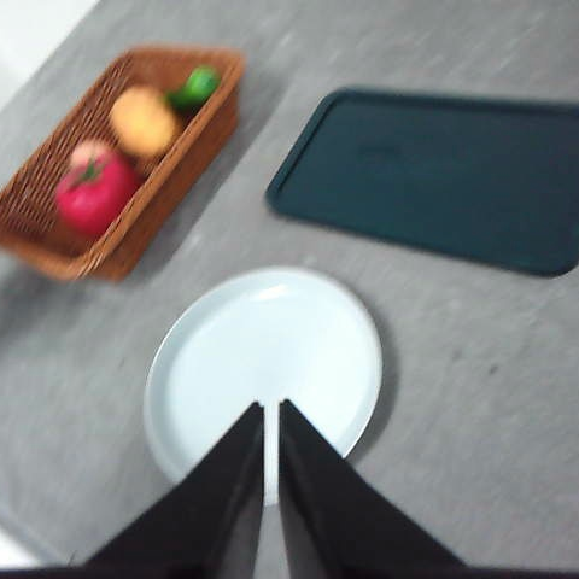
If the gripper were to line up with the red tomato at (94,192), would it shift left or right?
For the red tomato at (94,192), it's left.
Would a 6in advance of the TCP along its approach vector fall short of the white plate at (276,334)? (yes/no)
yes
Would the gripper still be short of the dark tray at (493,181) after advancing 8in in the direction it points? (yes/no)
yes
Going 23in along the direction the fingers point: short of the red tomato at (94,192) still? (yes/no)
no
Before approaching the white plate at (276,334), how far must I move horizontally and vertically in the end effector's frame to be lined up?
It's 0.2in right and 4.6in down in the gripper's frame.
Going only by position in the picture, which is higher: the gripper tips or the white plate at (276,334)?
In the picture, the white plate at (276,334) appears higher than the gripper tips.
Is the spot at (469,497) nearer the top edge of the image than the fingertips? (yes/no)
No.
